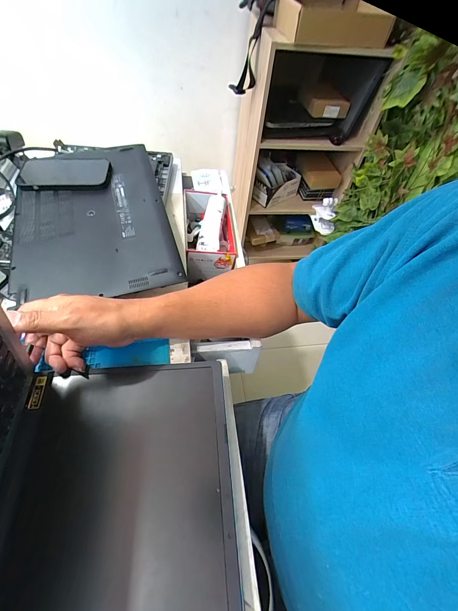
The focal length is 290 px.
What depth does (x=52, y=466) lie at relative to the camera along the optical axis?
0.359 m

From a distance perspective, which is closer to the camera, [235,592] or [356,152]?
[235,592]

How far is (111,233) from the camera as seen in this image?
0.461 meters

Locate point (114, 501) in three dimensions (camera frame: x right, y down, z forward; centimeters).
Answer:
(-14.3, 24.4, 36.8)

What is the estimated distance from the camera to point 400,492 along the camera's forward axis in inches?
8.64

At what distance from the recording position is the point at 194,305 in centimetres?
36.8

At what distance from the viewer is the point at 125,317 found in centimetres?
32.8

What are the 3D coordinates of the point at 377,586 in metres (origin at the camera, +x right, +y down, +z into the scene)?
(0.120, 0.227, 0.238)

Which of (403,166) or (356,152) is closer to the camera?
(403,166)

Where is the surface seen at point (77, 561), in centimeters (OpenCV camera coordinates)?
(-16.1, 27.3, 31.4)

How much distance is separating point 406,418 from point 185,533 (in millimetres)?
306

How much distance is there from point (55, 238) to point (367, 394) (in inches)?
18.46

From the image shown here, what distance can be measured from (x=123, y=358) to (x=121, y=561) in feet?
0.735

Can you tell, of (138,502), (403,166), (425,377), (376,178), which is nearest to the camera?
(425,377)

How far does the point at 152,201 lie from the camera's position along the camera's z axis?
50.5cm

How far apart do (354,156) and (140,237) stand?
3.224 ft

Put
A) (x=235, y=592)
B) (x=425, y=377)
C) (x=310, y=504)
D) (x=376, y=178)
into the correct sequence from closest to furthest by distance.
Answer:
(x=425, y=377)
(x=235, y=592)
(x=310, y=504)
(x=376, y=178)

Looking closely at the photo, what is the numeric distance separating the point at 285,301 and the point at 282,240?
1.079 metres

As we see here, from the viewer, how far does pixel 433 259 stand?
23.9 centimetres

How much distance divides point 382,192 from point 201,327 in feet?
2.987

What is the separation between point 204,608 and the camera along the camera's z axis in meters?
0.311

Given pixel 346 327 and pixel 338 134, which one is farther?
pixel 338 134

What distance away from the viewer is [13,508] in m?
0.320
